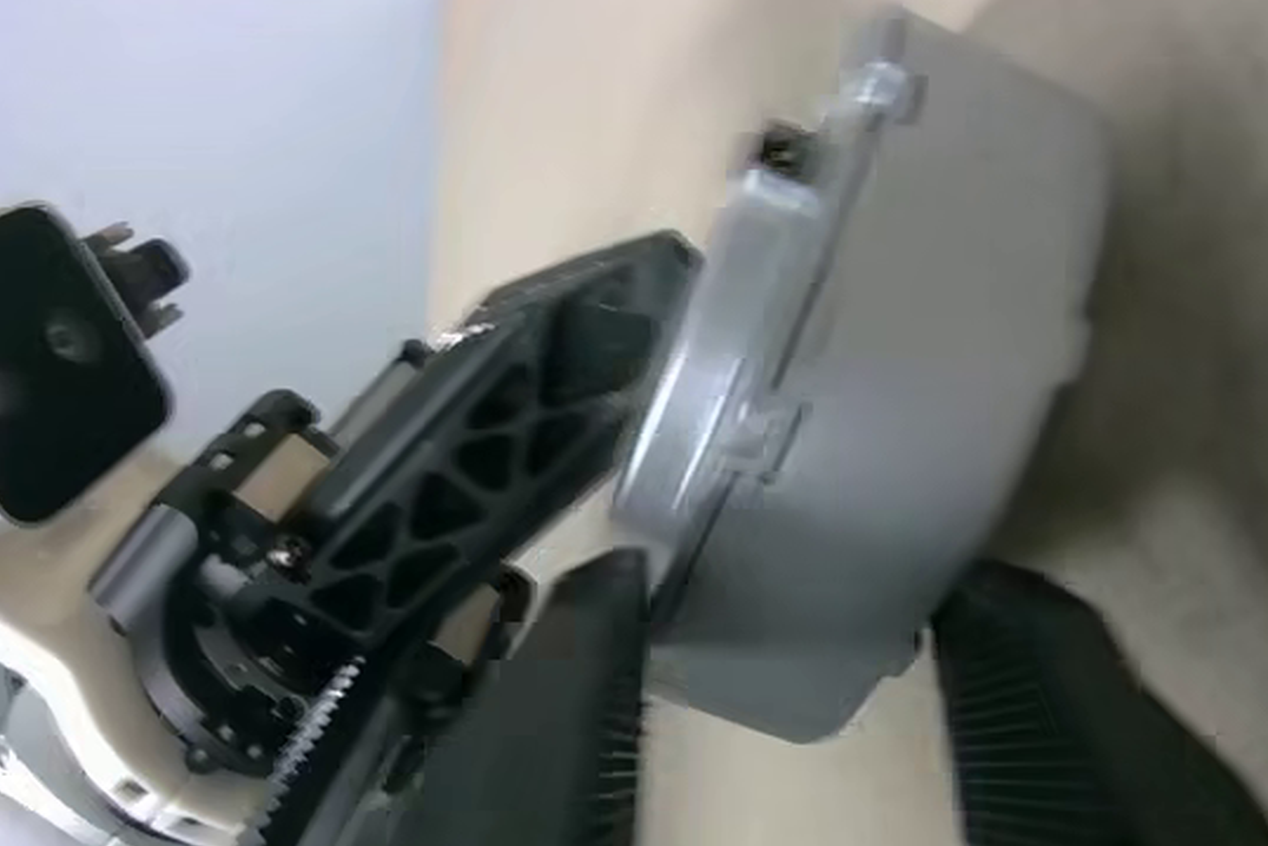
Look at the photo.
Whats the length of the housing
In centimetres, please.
Approx. 6.9 cm.
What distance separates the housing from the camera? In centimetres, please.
Approx. 7.7 cm.
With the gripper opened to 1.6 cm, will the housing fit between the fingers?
No.
